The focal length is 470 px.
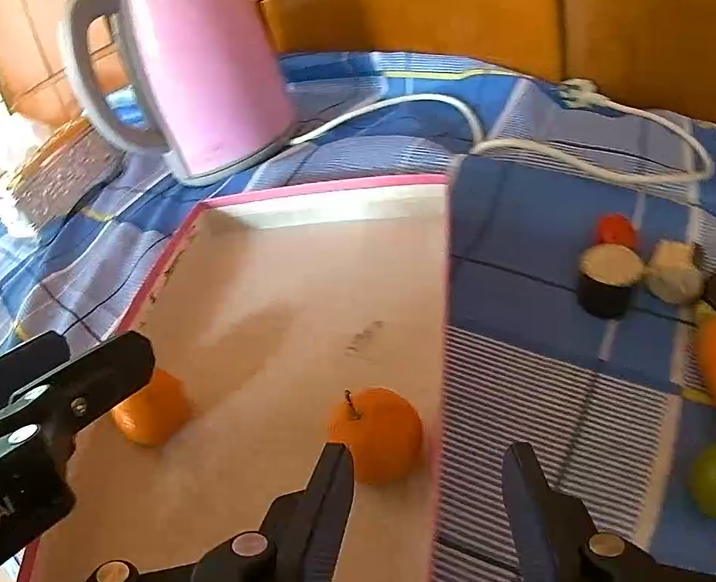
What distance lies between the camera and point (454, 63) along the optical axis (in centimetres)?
44.9

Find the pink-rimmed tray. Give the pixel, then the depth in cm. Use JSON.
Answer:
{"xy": [315, 193], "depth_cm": 31.7}

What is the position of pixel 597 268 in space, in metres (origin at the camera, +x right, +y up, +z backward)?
(0.120, 0.013, -0.217)

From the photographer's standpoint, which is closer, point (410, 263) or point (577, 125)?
point (410, 263)

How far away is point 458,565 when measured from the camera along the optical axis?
0.152 metres

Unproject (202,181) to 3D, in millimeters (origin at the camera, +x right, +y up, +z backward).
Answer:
(-151, 106, -429)

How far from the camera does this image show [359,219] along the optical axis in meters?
0.318

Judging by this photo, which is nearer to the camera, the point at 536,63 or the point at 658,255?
the point at 658,255

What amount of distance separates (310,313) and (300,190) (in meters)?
0.099

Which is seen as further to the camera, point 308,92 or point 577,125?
point 308,92

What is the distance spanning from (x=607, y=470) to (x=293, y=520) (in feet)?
0.470

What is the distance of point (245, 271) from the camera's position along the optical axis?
1.009 ft

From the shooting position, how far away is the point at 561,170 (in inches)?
11.61

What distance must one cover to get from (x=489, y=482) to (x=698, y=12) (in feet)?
1.393

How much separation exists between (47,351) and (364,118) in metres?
0.360

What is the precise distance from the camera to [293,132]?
0.451 meters

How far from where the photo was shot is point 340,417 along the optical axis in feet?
0.577

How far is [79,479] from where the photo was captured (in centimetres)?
20.3
